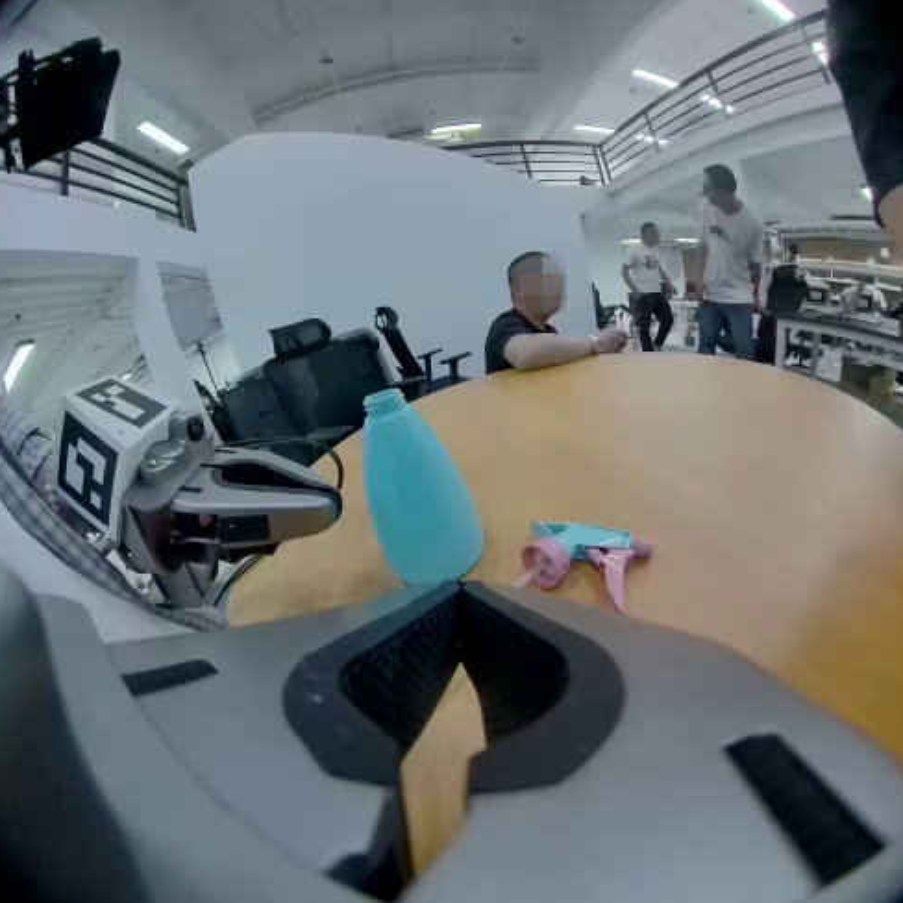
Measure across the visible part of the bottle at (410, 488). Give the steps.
True size ≈ 7.2 cm
Edge pixels: (367, 506), (458, 469)
Size in the image = sqrt((458 - 367)^2 + (506 - 469)^2) = 98 px
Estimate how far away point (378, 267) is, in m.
2.297
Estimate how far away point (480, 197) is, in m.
2.157
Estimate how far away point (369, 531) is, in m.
0.295
